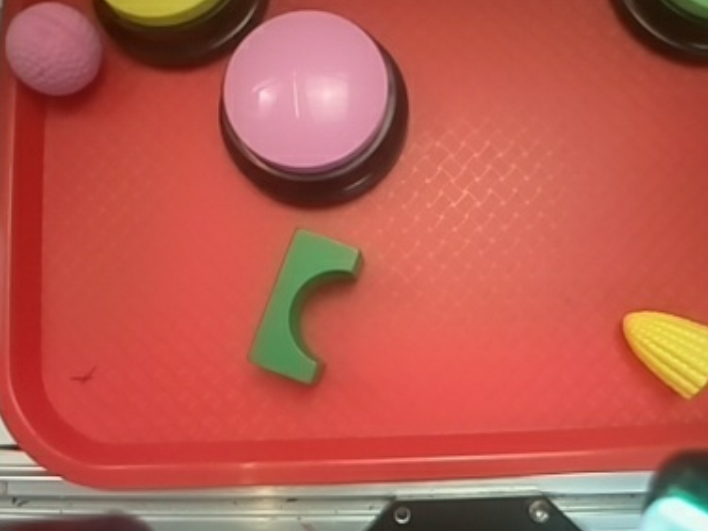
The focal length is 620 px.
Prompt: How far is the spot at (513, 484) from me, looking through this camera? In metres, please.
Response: 0.269 m.

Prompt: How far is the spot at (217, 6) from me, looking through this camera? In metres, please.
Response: 0.288 m.

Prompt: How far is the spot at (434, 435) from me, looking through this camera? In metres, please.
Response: 0.279 m.

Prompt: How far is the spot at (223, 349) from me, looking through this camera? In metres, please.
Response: 0.291 m.

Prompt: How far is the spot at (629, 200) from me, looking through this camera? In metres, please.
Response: 0.289 m.

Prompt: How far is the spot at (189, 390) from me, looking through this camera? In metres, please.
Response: 0.289 m.

